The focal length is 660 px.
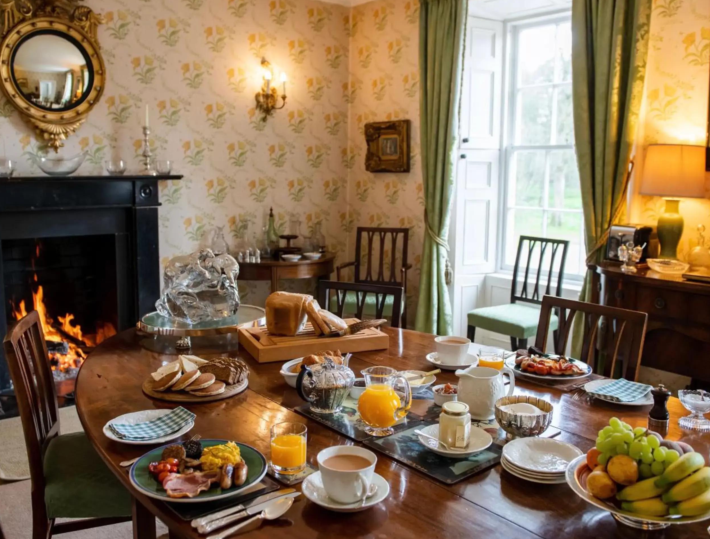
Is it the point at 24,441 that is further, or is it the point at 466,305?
the point at 466,305

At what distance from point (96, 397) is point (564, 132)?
12.0 feet

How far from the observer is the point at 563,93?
4499 mm

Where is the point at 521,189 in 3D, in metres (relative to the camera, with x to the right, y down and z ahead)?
(1.22, -0.59, 4.81)

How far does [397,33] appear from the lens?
4.85 m

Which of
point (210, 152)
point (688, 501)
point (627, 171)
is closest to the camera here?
point (688, 501)

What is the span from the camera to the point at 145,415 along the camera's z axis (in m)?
1.72

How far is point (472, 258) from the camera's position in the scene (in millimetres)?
4785

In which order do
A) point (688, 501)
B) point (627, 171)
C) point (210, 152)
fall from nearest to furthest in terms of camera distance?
point (688, 501), point (627, 171), point (210, 152)

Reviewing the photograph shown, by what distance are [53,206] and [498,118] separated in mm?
3043

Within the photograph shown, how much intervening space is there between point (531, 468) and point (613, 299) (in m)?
2.08

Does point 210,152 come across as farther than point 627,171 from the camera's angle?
Yes

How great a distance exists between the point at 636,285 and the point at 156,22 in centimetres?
337

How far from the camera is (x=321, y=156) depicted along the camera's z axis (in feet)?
17.2

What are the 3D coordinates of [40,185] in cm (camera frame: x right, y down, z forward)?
(-184, -49, 386)

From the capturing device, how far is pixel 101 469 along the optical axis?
6.52 feet

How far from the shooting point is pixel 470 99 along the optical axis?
459cm

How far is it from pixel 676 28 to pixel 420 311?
232 centimetres

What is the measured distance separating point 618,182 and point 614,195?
0.25ft

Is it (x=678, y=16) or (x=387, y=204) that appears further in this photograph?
(x=387, y=204)

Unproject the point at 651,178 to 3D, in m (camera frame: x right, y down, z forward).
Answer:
(1.47, -0.45, 3.25)

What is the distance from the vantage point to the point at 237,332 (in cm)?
245

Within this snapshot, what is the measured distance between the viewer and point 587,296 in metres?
3.69
